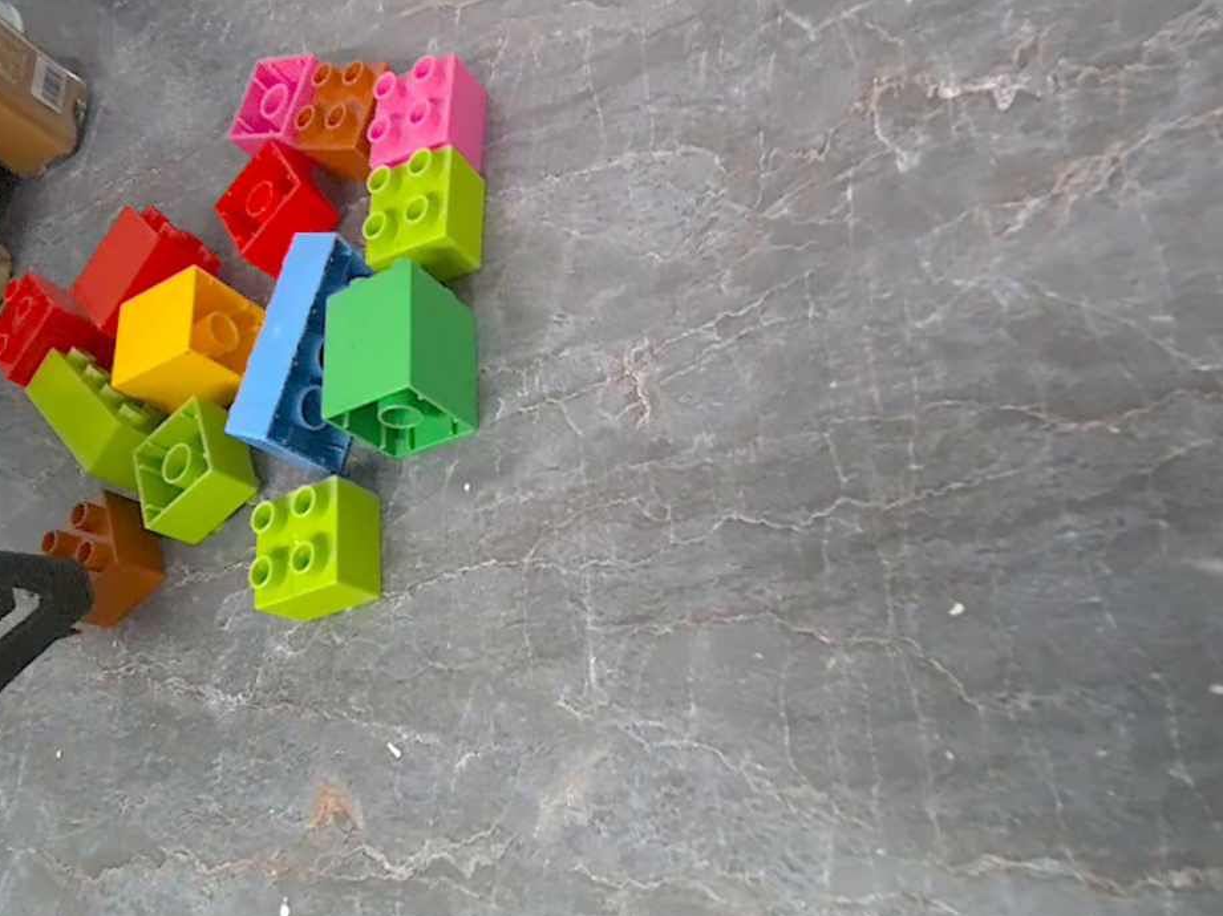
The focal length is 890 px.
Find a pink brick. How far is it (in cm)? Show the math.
Location: (429, 106)
Edges: (374, 114), (487, 117)
Size in pixels = sqrt((487 - 374)^2 + (117 - 114)^2) = 113 px
True size: about 3.9 cm
Distance = focal length * true size / size in pixels = 890 * 3.9 / 113 = 30.7 cm
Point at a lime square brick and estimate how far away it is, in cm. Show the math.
Location: (314, 576)
Edges: (257, 550), (381, 547)
Size in pixels = sqrt((381 - 257)^2 + (550 - 547)^2) = 124 px
True size: about 3.7 cm
Distance = focal length * true size / size in pixels = 890 * 3.7 / 124 = 26.6 cm
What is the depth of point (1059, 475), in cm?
18.6
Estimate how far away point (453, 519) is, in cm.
26.1
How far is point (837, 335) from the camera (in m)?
0.219
